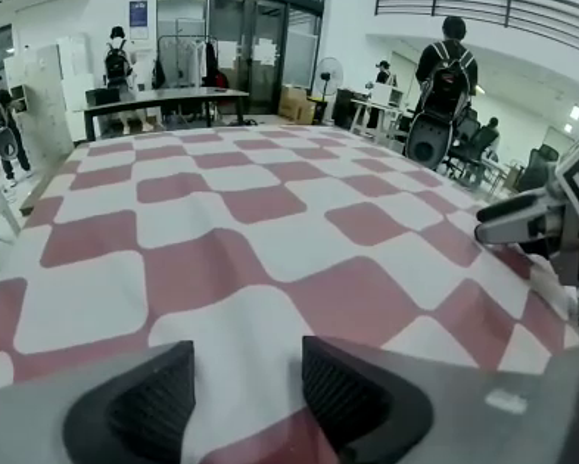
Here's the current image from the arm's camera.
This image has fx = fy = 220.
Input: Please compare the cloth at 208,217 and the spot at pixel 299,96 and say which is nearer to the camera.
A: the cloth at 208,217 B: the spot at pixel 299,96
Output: A
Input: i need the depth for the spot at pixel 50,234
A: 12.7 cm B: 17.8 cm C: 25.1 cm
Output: A
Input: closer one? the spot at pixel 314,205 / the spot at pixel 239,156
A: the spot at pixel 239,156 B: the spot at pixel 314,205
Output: B
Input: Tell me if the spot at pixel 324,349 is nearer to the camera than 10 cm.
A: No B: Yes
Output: B
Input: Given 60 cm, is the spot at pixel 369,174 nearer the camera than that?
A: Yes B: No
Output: A
